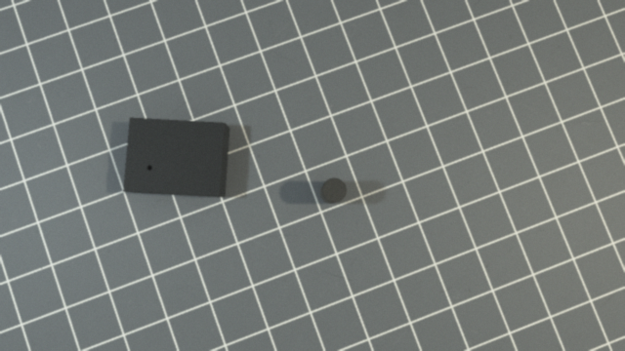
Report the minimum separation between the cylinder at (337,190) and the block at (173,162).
7.9 centimeters
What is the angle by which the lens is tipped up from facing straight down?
5°
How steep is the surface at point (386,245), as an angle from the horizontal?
0°
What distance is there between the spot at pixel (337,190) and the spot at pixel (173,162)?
13.1 centimeters
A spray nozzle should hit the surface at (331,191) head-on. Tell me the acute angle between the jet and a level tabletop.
90°
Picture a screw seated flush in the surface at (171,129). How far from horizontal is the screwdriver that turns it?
90°
